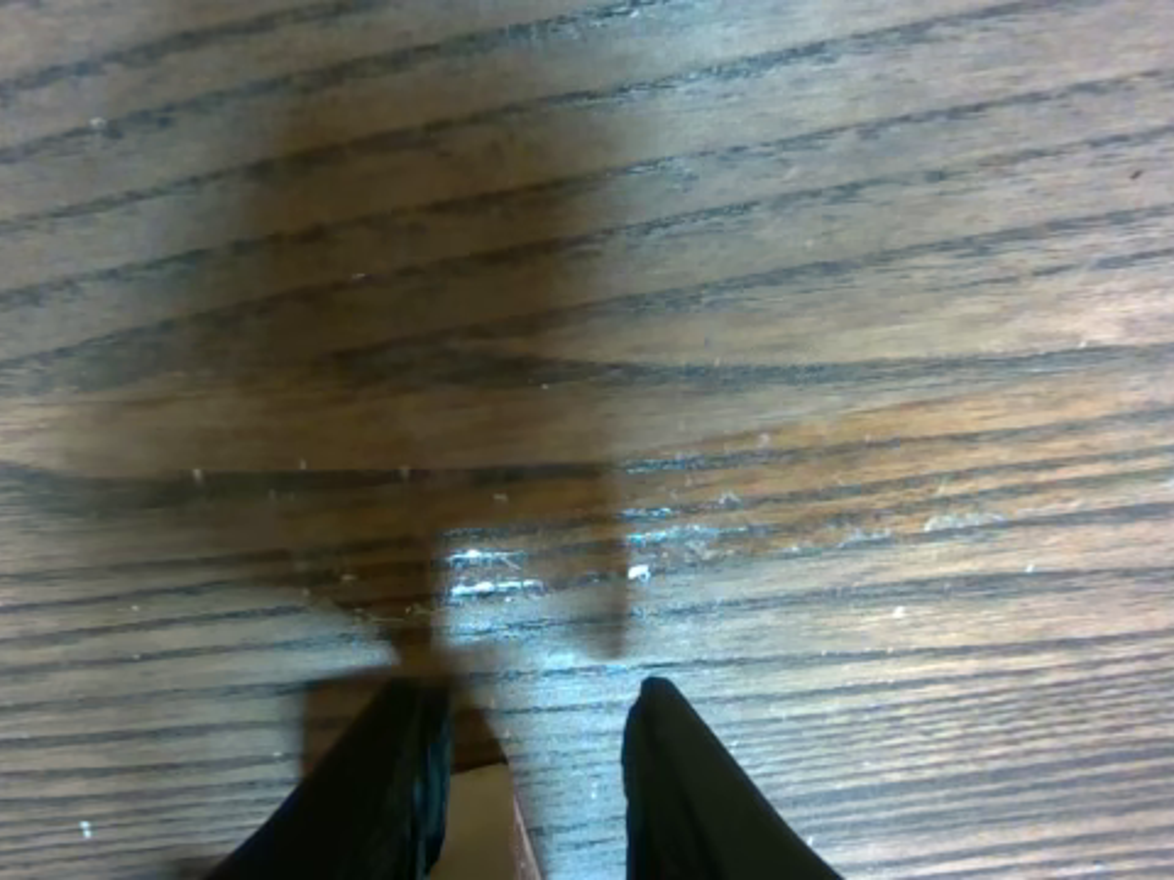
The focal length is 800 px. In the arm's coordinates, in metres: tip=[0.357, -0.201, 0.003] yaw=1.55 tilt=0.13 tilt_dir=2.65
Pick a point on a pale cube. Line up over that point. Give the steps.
Pale cube: pixel (480, 827)
Spot straight below the gripper: (499, 673)
Offset right in the image ≈ -0.003 m
Offset up in the image ≈ -0.018 m
Image right, in the arm's axes = (cos(yaw), sin(yaw)) = (cos(1.55), sin(1.55)) = (0.021, 1.000)
Image up, in the arm's axes = (-sin(yaw), cos(yaw)) = (-1.000, 0.021)
Move = offset right * image right + offset up * image up = -0.003 * (0.021, 1.000) + (-0.018) * (-1.000, 0.021) = (0.018, -0.003) m
New position = tip + move = (0.357, -0.201) + (0.018, -0.003) = (0.375, -0.204) m
Length of the move = sqrt(0.018^2 + (-0.003)^2) = 0.018 m
Lined up before moving (within 0.02 m)? 0.018 < 0.02, so yes
